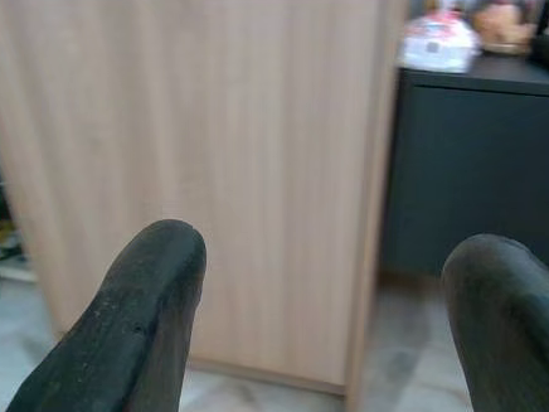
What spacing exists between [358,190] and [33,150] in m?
0.498

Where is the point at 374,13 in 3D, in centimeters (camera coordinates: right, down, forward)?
(10.7, -20.9, 56.5)

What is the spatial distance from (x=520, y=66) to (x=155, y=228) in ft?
2.759

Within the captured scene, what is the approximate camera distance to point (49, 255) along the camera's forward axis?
0.886 meters

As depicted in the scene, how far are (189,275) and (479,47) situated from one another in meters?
0.933

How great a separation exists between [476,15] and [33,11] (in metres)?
0.706

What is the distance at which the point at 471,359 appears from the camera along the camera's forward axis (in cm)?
9.2

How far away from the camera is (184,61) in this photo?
65.3 cm

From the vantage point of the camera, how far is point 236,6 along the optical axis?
0.604 m

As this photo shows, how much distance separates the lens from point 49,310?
37.52 inches

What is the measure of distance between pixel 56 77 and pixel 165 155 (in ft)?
0.596

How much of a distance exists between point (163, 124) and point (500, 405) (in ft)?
2.195

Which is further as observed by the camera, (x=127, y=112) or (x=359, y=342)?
(x=359, y=342)

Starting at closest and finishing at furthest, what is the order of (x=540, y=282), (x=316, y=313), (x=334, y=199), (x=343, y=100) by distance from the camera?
(x=540, y=282) → (x=343, y=100) → (x=334, y=199) → (x=316, y=313)

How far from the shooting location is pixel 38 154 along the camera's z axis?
79.2 centimetres

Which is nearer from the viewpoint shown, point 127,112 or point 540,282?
point 540,282

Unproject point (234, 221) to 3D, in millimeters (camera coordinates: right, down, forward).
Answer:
(-60, 22, 744)

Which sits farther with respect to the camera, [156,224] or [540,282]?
[156,224]

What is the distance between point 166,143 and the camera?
0.716 m

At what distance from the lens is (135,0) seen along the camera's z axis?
63.4 cm

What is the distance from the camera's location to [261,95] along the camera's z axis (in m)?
0.645

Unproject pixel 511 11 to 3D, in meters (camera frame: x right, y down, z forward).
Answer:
(0.398, -0.326, 0.869)

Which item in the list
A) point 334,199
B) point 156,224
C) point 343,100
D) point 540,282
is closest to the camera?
point 540,282
